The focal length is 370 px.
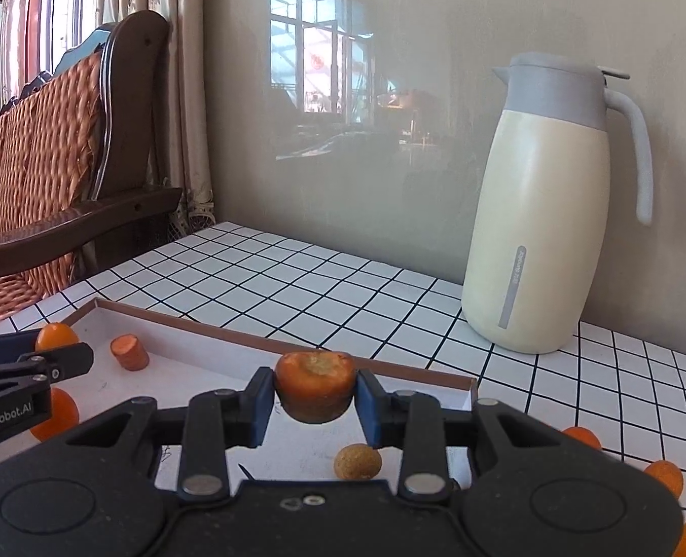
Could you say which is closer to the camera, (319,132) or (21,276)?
(319,132)

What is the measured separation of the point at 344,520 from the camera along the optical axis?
49mm

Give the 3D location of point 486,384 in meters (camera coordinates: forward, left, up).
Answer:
(0.302, -0.126, -0.090)

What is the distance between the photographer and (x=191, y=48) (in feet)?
1.76

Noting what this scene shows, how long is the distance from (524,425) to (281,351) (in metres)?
0.21

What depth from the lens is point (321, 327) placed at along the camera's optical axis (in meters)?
0.37

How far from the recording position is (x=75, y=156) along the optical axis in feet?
1.74

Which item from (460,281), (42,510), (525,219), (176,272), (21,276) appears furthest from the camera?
(21,276)

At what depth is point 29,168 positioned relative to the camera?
2.348 feet

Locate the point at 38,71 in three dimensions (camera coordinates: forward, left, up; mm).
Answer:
(1231, 1515, 1081)

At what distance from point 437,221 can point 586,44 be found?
311 mm

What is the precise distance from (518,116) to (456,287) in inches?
9.10

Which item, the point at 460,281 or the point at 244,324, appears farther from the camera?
the point at 460,281

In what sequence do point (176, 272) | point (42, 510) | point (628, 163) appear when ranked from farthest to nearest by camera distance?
1. point (176, 272)
2. point (628, 163)
3. point (42, 510)

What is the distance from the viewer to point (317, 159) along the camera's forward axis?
554mm

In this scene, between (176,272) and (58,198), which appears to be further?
(58,198)

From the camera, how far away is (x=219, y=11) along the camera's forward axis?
1.745ft

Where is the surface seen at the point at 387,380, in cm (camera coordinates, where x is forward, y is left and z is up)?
(25.4, -3.1, -7.0)

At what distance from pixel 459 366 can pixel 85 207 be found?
1.897 ft

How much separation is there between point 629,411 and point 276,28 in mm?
674

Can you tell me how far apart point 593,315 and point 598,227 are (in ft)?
0.60

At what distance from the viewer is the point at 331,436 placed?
0.24 meters

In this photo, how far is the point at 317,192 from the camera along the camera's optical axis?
57.4cm
